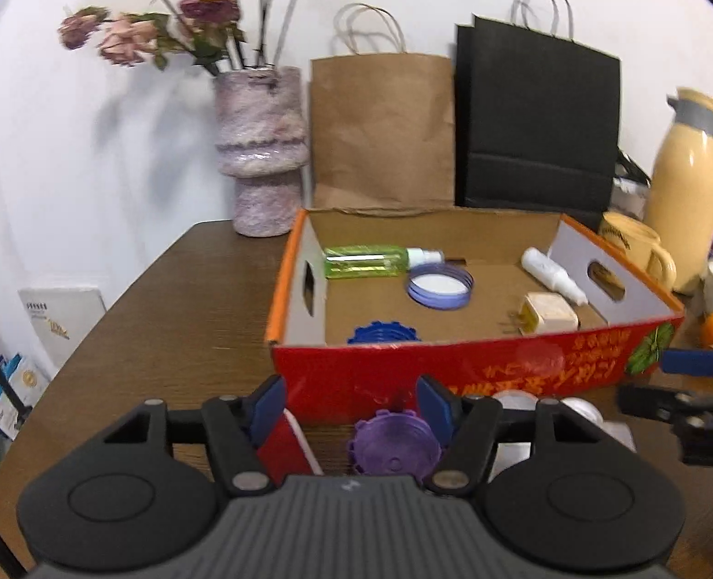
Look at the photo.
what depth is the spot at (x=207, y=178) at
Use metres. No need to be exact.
About 0.54 metres.
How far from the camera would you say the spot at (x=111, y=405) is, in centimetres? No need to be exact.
It's roughly 21 centimetres from the lens.
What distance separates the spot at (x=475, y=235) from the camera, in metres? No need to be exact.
0.39 metres, roughly.
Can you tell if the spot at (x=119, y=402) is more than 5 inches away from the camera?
Yes
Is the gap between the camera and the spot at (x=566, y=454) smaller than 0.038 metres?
No
